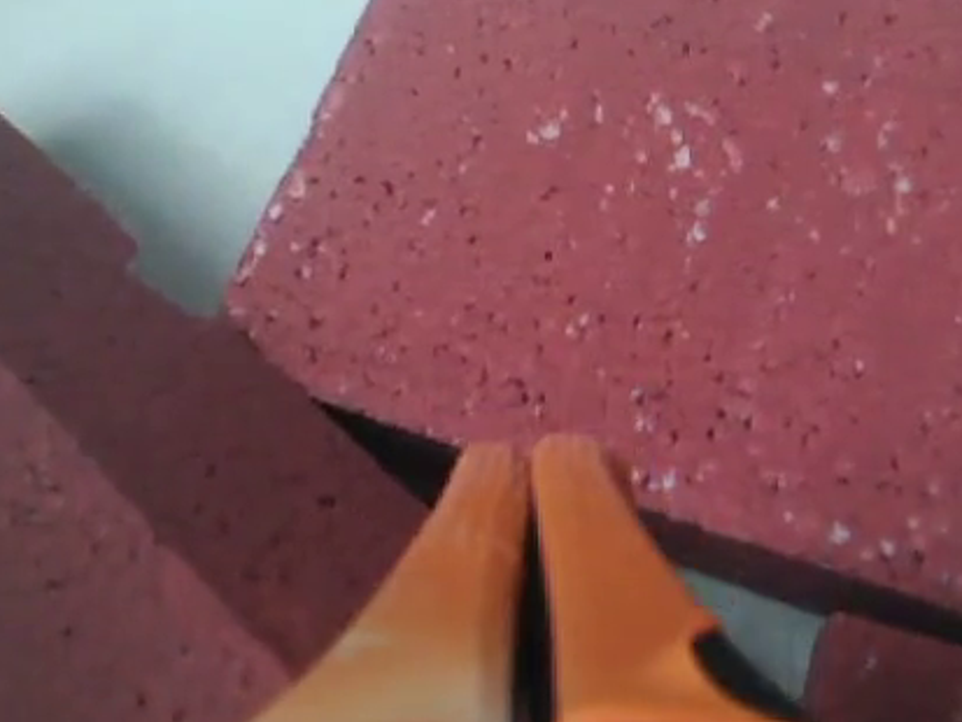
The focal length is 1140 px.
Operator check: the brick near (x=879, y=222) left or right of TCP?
right
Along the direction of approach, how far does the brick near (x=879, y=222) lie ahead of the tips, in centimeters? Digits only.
6.9
